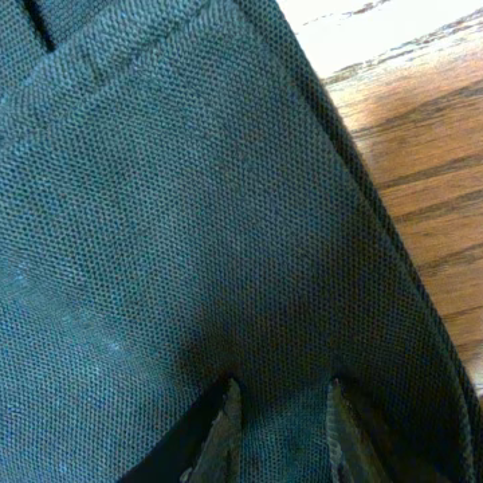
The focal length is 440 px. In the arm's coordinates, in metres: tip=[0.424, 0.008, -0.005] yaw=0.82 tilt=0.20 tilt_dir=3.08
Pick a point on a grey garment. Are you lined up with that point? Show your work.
Grey garment: at (136, 246)
Where the gripper would land: (282, 399)
Error right in the picture: about -0.030 m
Error up in the picture: about 0.034 m
Picture right, in the arm's axes = (cos(yaw), sin(yaw)) = (cos(0.82), sin(0.82)) = (0.682, 0.731)
Picture up, in the arm's axes = (-sin(yaw), cos(yaw)) = (-0.731, 0.682)
Move = error right * picture right + error up * picture up = -0.030 * (0.682, 0.731) + 0.034 * (-0.731, 0.682) = (-0.045, 0.001) m
Goal = tip + move = (0.424, 0.008) + (-0.045, 0.001) = (0.379, 0.009) m
Distance to move = sqrt((-0.045)^2 + 0.001^2) = 0.045 m
Lined up (within 0.02 m)? 0.045 >= 0.02, so no
